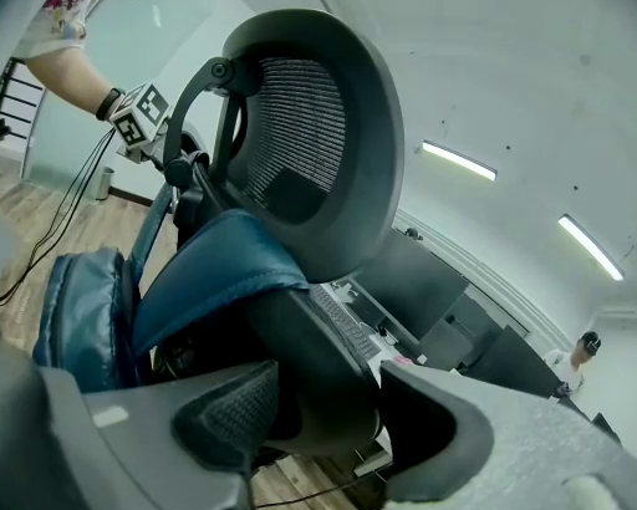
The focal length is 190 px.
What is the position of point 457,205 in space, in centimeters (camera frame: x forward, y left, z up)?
(273.1, -235.0, 88.9)

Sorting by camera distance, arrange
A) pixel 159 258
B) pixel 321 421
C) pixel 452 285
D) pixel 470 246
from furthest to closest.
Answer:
pixel 470 246
pixel 159 258
pixel 452 285
pixel 321 421

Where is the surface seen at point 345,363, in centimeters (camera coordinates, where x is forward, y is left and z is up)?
(7.8, -1.2, -5.0)

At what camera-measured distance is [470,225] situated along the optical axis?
258.4cm

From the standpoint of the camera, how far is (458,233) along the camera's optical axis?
269.4cm

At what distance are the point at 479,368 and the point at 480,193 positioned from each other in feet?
9.934

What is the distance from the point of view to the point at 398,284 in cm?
71.8

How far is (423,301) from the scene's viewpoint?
65.5 cm

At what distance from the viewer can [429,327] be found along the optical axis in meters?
0.615

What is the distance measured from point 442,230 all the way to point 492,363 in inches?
105.03

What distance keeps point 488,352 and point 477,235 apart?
260.8 centimetres

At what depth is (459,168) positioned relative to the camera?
2.611 metres

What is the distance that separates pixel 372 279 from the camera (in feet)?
2.539

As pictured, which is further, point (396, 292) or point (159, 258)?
point (159, 258)

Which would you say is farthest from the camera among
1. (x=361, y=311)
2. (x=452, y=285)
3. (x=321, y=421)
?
(x=361, y=311)

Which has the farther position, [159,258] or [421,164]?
[421,164]

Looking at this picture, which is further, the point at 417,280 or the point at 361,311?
the point at 361,311

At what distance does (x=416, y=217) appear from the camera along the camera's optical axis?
3161 mm

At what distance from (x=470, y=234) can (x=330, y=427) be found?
3.564 metres

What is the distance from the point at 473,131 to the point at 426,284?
2811mm

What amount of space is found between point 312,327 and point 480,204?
3707mm

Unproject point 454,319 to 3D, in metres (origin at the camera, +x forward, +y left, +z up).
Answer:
(0.809, -0.713, -0.325)

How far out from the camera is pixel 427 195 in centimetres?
307.2
